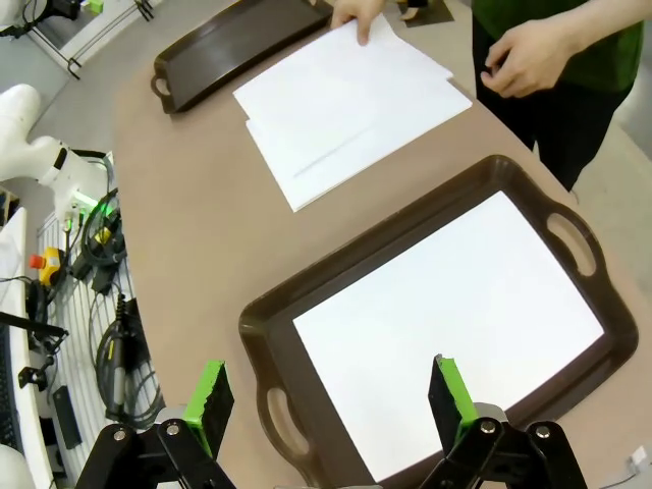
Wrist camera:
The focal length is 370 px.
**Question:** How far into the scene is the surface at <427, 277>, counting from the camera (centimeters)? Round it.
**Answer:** Seen from the camera, the surface at <427, 277> lies at a depth of 40 centimetres.

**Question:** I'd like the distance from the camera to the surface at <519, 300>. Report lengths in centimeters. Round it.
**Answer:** Measured from the camera, the surface at <519, 300> is 36 centimetres away.

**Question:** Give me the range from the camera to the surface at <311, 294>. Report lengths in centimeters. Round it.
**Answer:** The surface at <311, 294> has a depth from the camera of 43 centimetres.

